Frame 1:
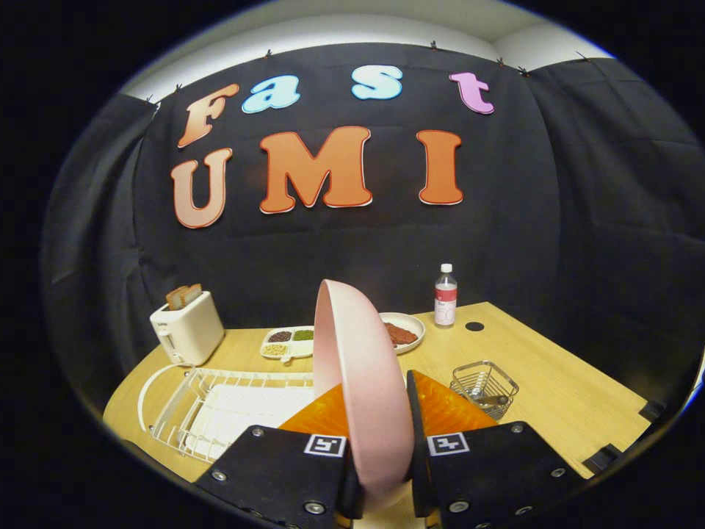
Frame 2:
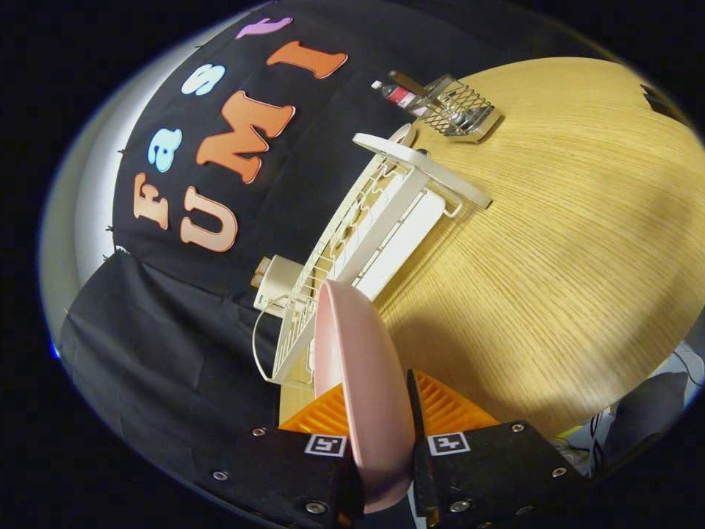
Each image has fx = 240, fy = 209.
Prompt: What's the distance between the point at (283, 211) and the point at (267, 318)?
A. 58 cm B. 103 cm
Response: A

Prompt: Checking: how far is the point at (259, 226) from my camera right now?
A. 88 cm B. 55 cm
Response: A

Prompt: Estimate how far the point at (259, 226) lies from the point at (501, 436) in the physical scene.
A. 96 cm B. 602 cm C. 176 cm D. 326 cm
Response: A

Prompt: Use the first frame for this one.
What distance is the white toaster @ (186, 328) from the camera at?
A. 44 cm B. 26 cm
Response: A

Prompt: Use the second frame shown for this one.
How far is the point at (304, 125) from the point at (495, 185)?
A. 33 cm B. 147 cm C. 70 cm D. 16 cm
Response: C

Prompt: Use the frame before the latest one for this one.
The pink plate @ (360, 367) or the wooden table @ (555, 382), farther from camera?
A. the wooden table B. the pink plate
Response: A

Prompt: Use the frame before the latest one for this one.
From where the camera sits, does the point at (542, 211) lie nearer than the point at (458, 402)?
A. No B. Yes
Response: A

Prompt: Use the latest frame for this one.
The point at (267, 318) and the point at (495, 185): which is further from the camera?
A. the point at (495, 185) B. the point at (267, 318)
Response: B

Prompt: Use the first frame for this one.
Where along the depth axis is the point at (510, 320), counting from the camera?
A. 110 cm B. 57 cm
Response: B

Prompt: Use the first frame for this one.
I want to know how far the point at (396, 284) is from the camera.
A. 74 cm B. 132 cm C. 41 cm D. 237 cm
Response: A

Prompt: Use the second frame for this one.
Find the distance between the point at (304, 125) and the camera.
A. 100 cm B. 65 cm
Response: B

